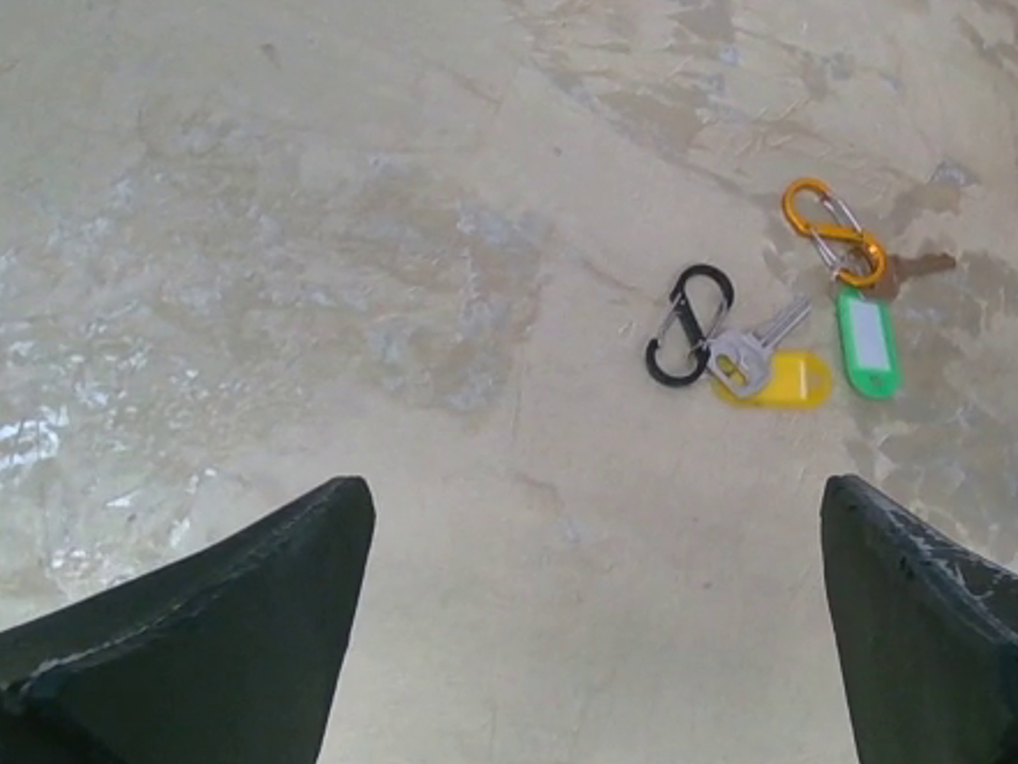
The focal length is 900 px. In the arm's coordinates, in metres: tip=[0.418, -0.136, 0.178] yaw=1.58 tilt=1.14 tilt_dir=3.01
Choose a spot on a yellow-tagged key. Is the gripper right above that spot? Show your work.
Yellow-tagged key: pixel (799, 384)
Spot straight below the gripper: (471, 557)
Offset right in the picture: about 0.119 m
Offset up in the picture: about 0.066 m
Picture right, in the arm's axes = (cos(yaw), sin(yaw)) = (cos(1.58), sin(1.58)) = (-0.009, 1.000)
Picture up, in the arm's axes = (-sin(yaw), cos(yaw)) = (-1.000, -0.009)
Move = offset right * picture right + offset up * picture up = 0.119 * (-0.009, 1.000) + 0.066 * (-1.000, -0.009) = (-0.067, 0.118) m
Goal = tip + move = (0.418, -0.136) + (-0.067, 0.118) = (0.351, -0.018) m
Distance to move = sqrt((-0.067)^2 + 0.118^2) = 0.136 m
Lined up (within 0.02 m)? 0.136 >= 0.02, so no
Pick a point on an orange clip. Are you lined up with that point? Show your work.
Orange clip: pixel (866, 248)
Spot straight below the gripper: (471, 557)
Offset right in the picture: about 0.150 m
Offset up in the picture: about 0.124 m
Picture right, in the arm's axes = (cos(yaw), sin(yaw)) = (cos(1.58), sin(1.58)) = (-0.009, 1.000)
Picture up, in the arm's axes = (-sin(yaw), cos(yaw)) = (-1.000, -0.009)
Move = offset right * picture right + offset up * picture up = 0.150 * (-0.009, 1.000) + 0.124 * (-1.000, -0.009) = (-0.125, 0.149) m
Goal = tip + move = (0.418, -0.136) + (-0.125, 0.149) = (0.293, 0.013) m
Distance to move = sqrt((-0.125)^2 + 0.149^2) = 0.194 m
Lined up (within 0.02 m)? 0.194 >= 0.02, so no
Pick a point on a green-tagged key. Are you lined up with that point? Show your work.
Green-tagged key: pixel (871, 351)
Spot straight below the gripper: (471, 557)
Offset right in the picture: about 0.148 m
Offset up in the picture: about 0.079 m
Picture right, in the arm's axes = (cos(yaw), sin(yaw)) = (cos(1.58), sin(1.58)) = (-0.009, 1.000)
Picture up, in the arm's axes = (-sin(yaw), cos(yaw)) = (-1.000, -0.009)
Move = offset right * picture right + offset up * picture up = 0.148 * (-0.009, 1.000) + 0.079 * (-1.000, -0.009) = (-0.080, 0.147) m
Goal = tip + move = (0.418, -0.136) + (-0.080, 0.147) = (0.338, 0.011) m
Distance to move = sqrt((-0.080)^2 + 0.147^2) = 0.167 m
Lined up (within 0.02 m)? 0.167 >= 0.02, so no
